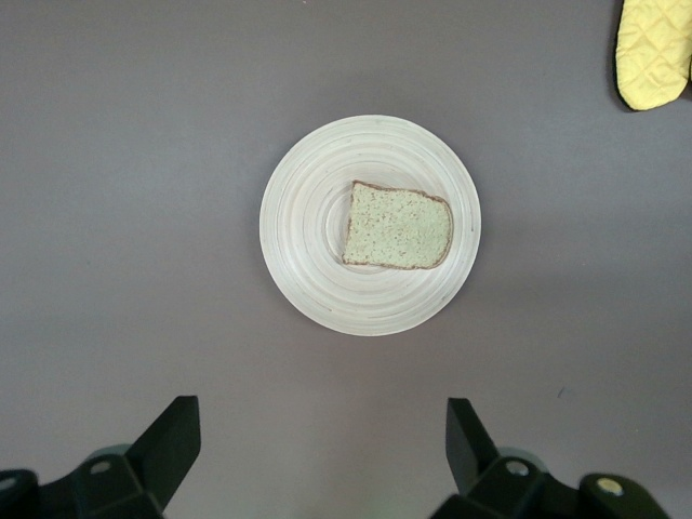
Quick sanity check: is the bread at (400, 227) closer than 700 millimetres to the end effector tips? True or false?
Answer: True
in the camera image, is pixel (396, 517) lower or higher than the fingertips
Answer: Lower
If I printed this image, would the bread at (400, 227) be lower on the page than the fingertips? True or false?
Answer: False
